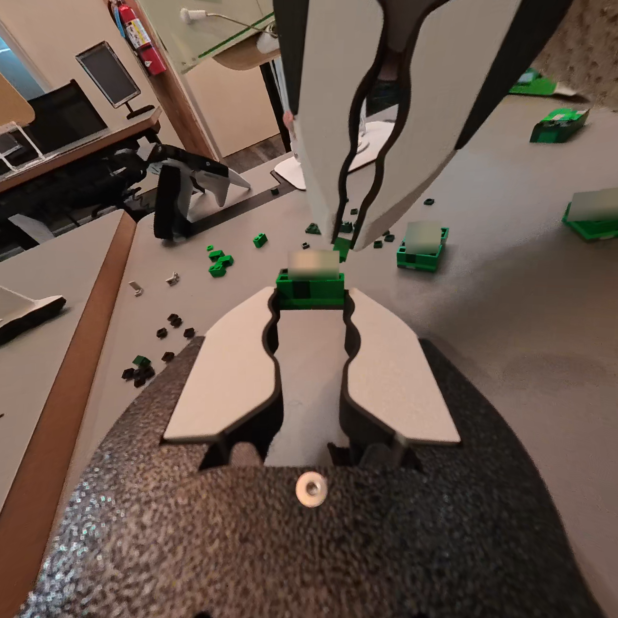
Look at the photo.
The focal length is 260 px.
Q: distance between the green lego block seen at (311, 292) and the table seen at (501, 334)?
131 mm
farther from camera: the table seen at (501, 334) than pixel (464, 38)? (Y/N)
Y
Work out how far pixel (61, 84) is from the camera's viewpoint.
2465 mm
51 mm — is the green lego block seen at (311, 292) closer than that to the camera? (Y/N)
N
Pixel (175, 211) is how far from pixel (463, 554)?
424 mm
What's the distance to pixel (611, 284) from the camera position?
167 mm
